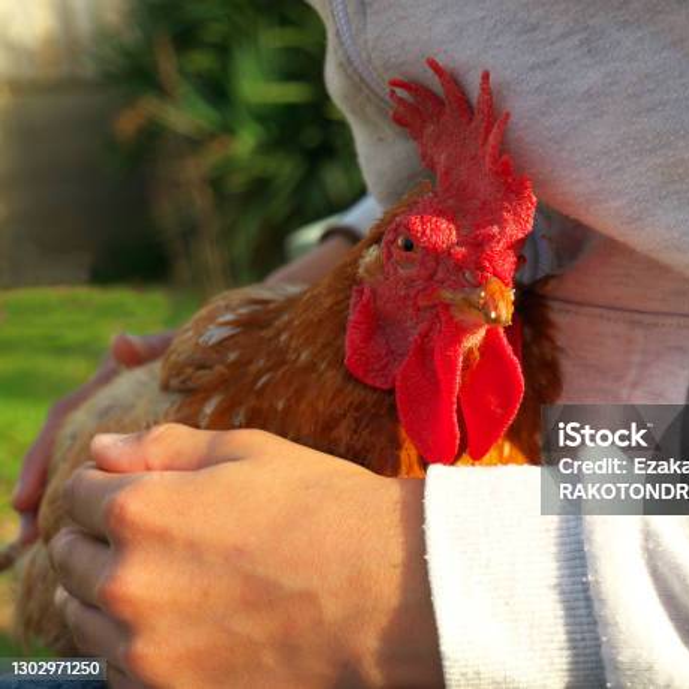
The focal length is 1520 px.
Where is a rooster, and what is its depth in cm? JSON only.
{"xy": [358, 339], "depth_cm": 68.3}
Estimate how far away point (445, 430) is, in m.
0.657
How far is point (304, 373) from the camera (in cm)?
69.9
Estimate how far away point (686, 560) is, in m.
0.554
